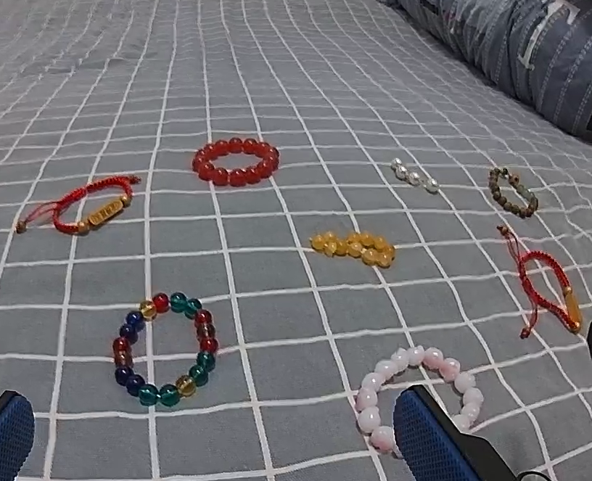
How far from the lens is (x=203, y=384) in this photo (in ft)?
0.697

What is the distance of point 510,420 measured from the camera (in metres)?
0.213

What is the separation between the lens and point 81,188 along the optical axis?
0.319m

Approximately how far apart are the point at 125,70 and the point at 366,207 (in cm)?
44.6

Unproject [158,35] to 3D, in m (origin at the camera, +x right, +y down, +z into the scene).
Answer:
(-0.242, -0.392, 0.749)

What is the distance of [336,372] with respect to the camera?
0.229m

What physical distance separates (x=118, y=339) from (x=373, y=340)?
144 millimetres

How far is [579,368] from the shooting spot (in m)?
0.251

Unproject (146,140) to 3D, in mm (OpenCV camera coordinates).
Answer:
(-141, -99, 408)

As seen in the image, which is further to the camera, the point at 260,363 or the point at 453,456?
the point at 260,363

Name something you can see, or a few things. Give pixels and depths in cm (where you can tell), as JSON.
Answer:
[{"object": "brown bead bracelet", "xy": [512, 191]}, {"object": "gold bar", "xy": [109, 211], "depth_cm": 29.3}, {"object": "red bead bracelet", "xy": [236, 162]}, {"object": "bed", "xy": [217, 38], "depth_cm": 75.6}, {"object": "small pearls", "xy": [414, 175], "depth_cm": 39.1}, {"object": "pink bead bracelet", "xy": [368, 399]}]

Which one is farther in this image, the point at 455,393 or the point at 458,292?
the point at 458,292

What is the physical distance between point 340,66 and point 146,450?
65.8 cm

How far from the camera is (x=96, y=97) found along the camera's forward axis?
497 mm

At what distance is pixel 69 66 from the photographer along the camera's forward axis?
600 millimetres

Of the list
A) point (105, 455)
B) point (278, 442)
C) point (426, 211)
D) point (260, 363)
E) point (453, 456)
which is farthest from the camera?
point (426, 211)

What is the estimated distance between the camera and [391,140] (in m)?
0.469

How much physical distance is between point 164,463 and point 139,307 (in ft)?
0.326
